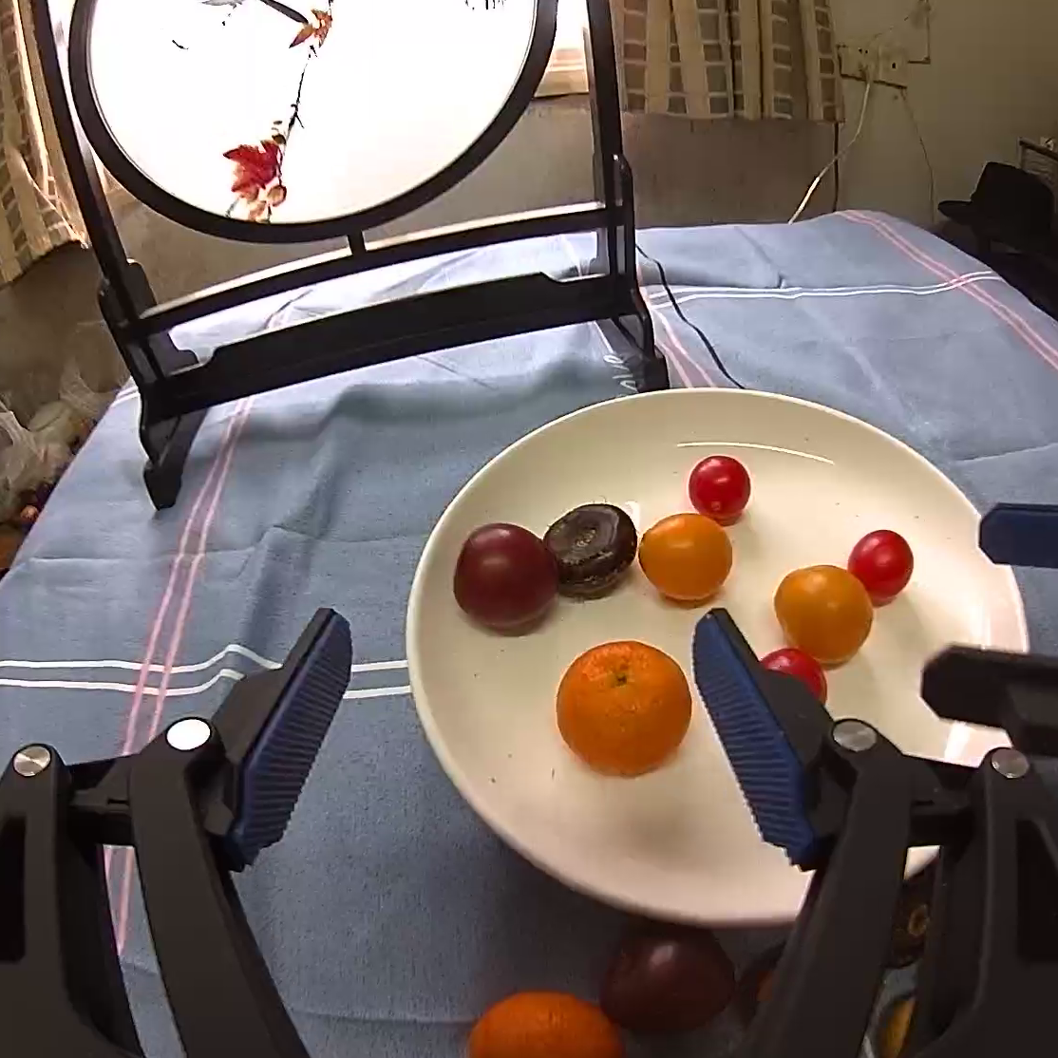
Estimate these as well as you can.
In the frame, the white plate seen at x=530, y=806 relative to the round painted screen is on the right.
To reach the round painted screen, the brown wrinkled fruit seen at x=592, y=538 would have to move horizontally in the image, toward the left.
If the robot picked up the round painted screen, it would carry it to the dark plum by moving it to the right in the frame.
the depth move for the white plate seen at x=530, y=806 to reach the brown wrinkled fruit seen at x=592, y=538, relative to the camera, is farther
The vertical direction in the picture that takes the white plate seen at x=530, y=806 to the round painted screen is up.
